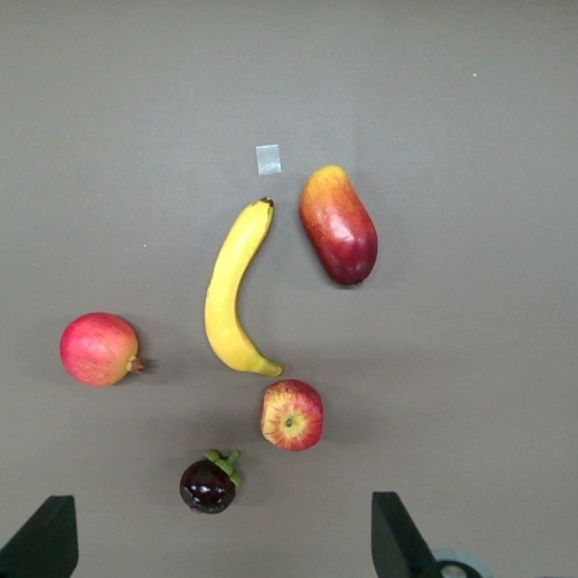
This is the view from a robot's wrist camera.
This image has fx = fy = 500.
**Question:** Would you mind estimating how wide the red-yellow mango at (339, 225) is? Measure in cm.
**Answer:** Best guess: 6.0 cm.

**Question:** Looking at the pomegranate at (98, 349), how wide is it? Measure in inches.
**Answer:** roughly 3.1 in

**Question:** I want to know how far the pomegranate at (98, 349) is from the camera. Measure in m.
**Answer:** It's 0.494 m away.

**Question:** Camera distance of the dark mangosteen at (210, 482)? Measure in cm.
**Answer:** 53.3 cm from the camera.

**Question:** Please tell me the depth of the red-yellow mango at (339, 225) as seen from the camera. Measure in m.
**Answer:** Roughly 0.484 m from the viewpoint.

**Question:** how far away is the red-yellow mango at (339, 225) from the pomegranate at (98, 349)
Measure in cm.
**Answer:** That's roughly 26.5 cm.

